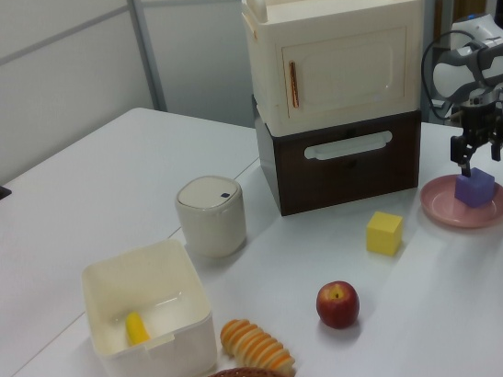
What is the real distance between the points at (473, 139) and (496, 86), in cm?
18.6
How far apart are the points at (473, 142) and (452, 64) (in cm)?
26.4
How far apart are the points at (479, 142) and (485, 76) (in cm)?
29.7
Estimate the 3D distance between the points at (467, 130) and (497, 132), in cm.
11.0
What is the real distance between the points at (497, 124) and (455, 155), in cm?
12.4
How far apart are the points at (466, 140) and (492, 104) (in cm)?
9.6
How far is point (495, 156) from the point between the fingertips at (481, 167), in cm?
4.5
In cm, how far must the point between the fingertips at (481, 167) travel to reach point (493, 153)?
4.8
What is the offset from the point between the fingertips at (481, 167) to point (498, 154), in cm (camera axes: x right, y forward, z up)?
3.9, -0.2, 2.9
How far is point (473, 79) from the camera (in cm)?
98.6
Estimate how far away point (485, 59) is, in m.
0.941
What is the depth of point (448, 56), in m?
1.040
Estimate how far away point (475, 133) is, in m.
1.224
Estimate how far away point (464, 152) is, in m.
1.252
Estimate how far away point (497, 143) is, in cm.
126.6
